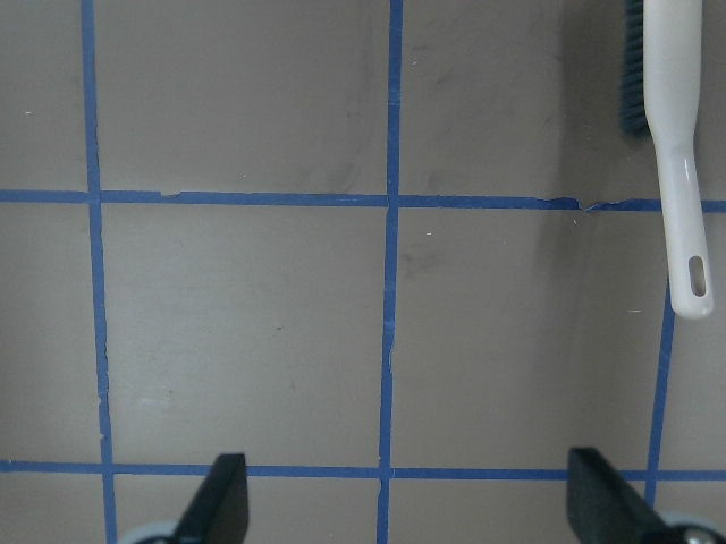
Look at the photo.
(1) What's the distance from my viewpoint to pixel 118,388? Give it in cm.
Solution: 46 centimeters
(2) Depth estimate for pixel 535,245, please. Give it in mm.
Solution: 439 millimeters
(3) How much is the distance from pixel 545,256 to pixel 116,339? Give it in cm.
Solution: 37 centimeters
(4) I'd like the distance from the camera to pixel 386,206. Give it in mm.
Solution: 434 millimeters
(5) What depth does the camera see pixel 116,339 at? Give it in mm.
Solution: 450 millimeters
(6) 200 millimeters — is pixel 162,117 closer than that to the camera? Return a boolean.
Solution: False
